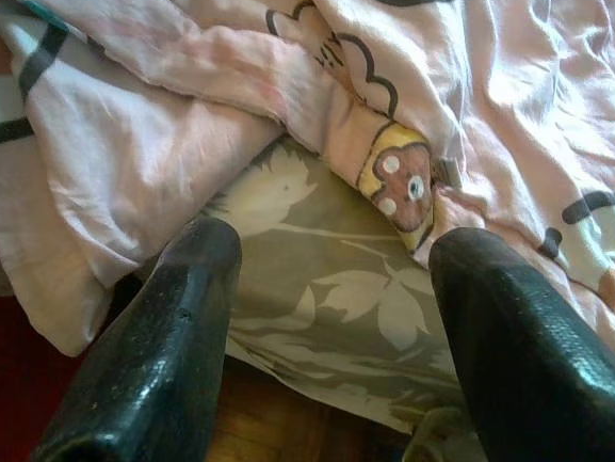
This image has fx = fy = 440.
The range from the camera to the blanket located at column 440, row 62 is 25 cm.
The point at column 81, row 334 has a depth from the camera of 25 cm.
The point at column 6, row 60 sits 23 cm from the camera.
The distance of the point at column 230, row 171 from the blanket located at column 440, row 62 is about 14 cm.
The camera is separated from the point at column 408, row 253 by 26 cm.
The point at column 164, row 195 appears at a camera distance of 25 cm.
